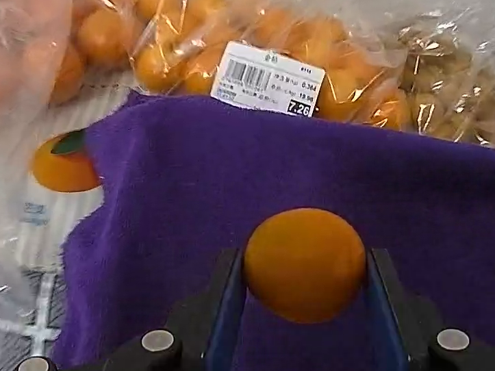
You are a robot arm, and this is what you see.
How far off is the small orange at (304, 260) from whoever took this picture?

10.8 cm

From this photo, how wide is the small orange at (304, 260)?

3.3 cm

